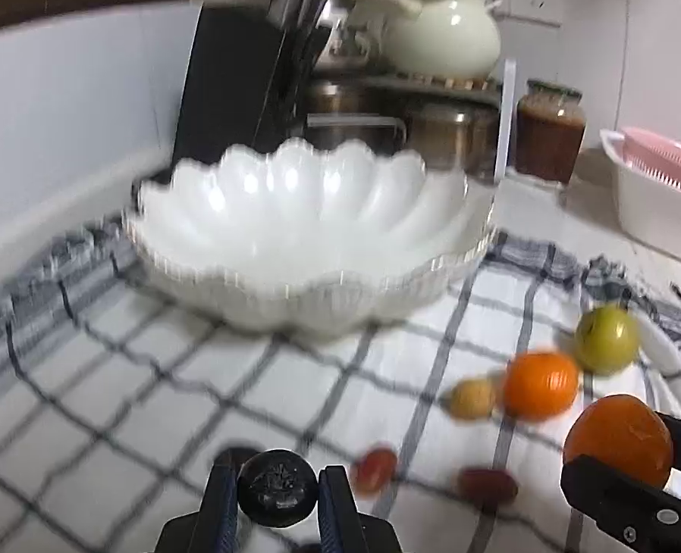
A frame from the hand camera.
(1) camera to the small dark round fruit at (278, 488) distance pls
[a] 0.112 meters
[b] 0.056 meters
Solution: a
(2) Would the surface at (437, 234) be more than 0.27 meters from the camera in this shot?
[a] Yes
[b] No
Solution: a
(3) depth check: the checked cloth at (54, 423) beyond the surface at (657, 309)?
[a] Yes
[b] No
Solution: b
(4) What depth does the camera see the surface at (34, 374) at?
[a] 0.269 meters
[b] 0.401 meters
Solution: a
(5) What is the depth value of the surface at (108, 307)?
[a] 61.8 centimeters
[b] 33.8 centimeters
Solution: b
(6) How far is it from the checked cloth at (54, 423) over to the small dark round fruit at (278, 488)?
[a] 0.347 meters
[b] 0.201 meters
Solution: b
